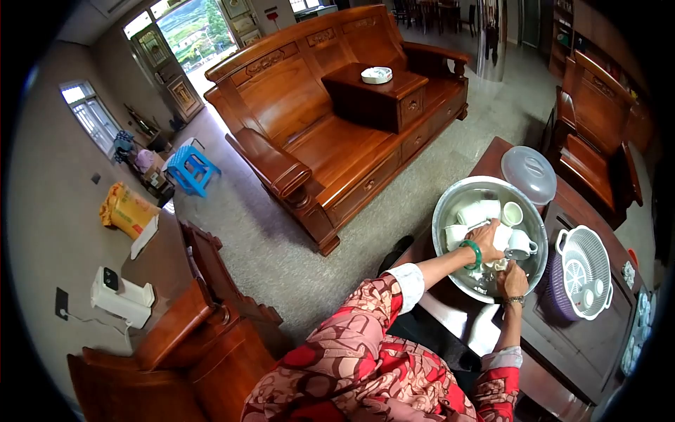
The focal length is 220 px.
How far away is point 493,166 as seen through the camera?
2.040 feet

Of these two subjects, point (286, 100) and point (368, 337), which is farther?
point (286, 100)

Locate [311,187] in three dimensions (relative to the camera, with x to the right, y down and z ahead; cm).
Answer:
(-13.0, -11.0, 103.1)

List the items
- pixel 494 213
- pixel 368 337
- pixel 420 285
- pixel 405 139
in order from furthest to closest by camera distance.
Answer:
pixel 405 139
pixel 494 213
pixel 420 285
pixel 368 337

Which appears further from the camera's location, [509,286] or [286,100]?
[286,100]

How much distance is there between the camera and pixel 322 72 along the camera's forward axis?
3.854ft

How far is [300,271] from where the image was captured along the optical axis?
1.191 meters

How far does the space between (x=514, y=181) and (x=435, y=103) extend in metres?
0.834

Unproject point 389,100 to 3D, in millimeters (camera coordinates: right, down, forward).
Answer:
(310, -680, 1185)

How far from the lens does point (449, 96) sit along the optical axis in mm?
1214

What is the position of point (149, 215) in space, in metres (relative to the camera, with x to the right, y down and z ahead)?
(-1.488, 0.039, 1.217)

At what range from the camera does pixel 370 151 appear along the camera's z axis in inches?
42.90

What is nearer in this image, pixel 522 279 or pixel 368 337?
pixel 368 337

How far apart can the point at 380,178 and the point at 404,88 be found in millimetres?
508

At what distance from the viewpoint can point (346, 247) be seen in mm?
1207

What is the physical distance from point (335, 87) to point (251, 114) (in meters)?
0.566

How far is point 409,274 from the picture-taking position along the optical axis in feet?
1.039

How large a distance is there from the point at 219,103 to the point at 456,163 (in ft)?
4.966

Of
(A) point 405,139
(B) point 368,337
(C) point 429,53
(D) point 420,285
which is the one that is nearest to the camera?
(B) point 368,337

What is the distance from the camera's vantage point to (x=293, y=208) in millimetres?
972

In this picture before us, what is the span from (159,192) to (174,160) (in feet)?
2.741

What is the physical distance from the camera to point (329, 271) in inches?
45.24

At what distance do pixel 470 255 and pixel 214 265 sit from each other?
1.168 metres
